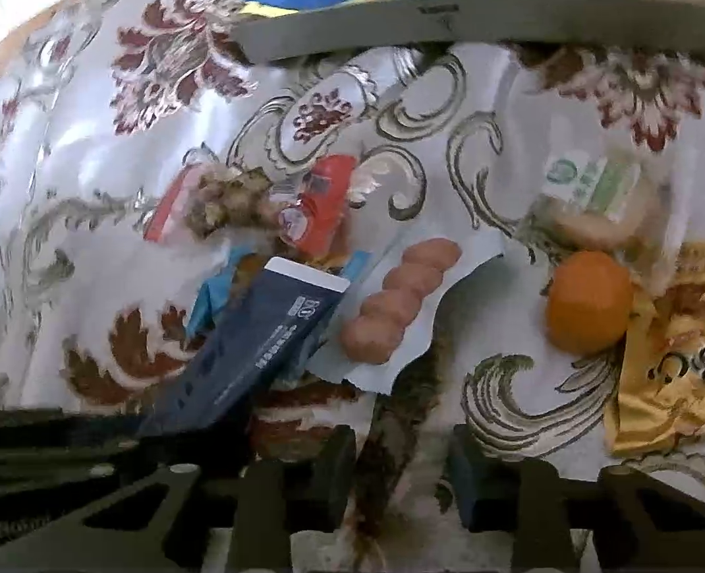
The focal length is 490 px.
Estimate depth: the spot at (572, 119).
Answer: ~213 mm
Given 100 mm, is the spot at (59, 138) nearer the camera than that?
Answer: no
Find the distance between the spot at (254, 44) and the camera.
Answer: ~329 mm
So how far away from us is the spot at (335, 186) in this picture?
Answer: ~250 mm
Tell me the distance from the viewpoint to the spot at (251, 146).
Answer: ~298 mm
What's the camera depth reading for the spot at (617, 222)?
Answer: ~175 mm
